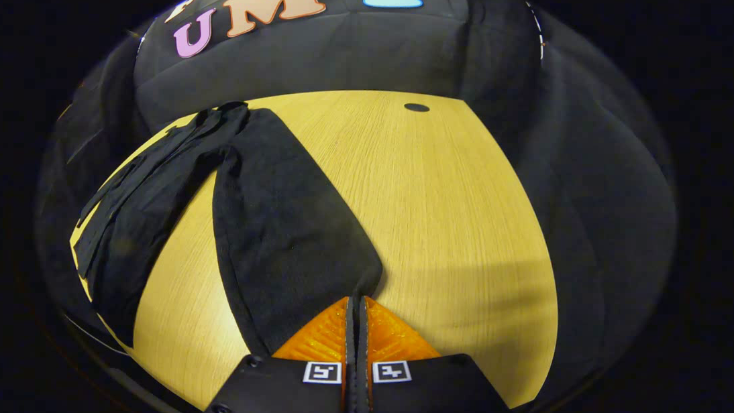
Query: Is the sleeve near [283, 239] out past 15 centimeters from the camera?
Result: yes
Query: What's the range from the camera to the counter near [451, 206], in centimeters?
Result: about 25.4 centimeters
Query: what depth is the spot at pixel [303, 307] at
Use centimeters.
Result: about 16.0 centimeters
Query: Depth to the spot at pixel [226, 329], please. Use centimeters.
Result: about 13.9 centimeters
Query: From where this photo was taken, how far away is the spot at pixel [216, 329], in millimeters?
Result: about 137 millimeters
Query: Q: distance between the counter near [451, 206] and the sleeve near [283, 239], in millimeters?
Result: about 195 millimeters
